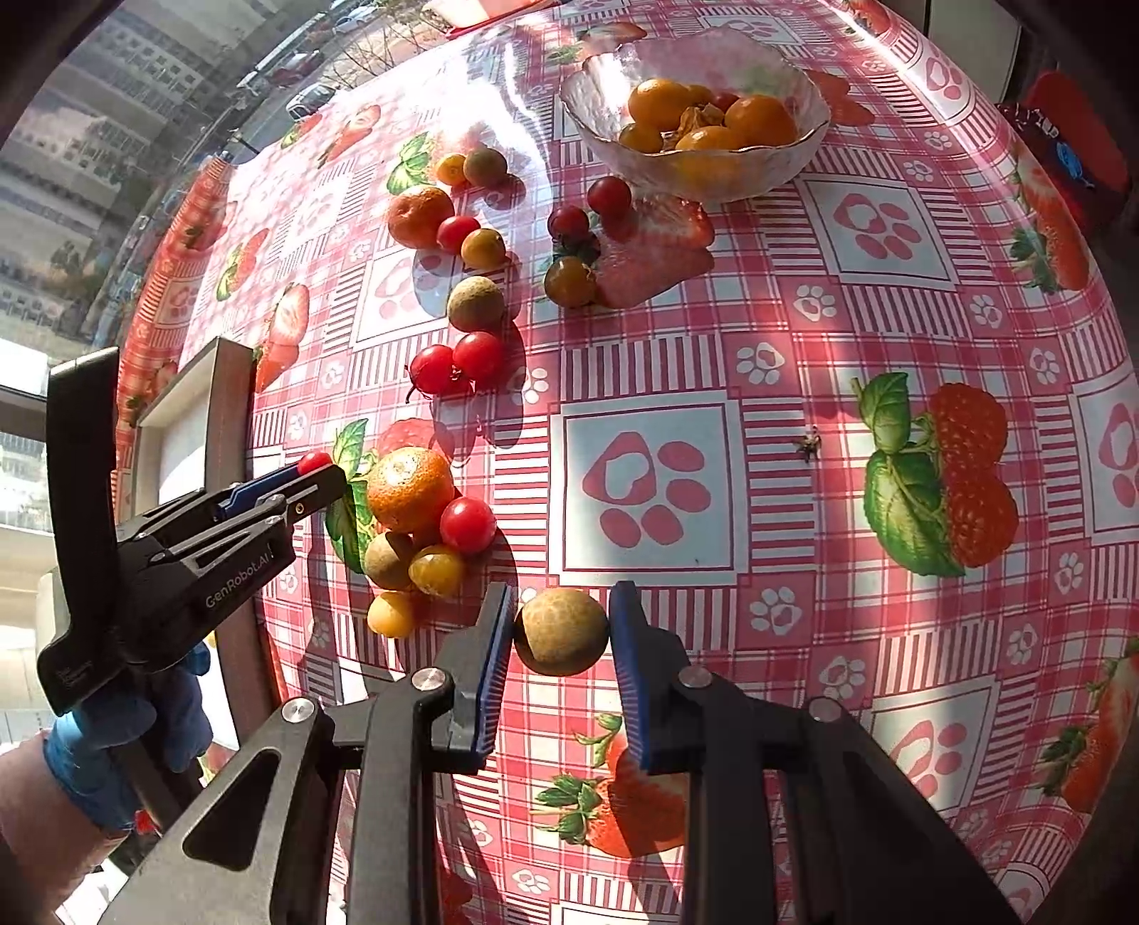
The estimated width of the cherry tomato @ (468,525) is 2.2 cm.
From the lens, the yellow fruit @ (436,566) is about 16.6 cm away.
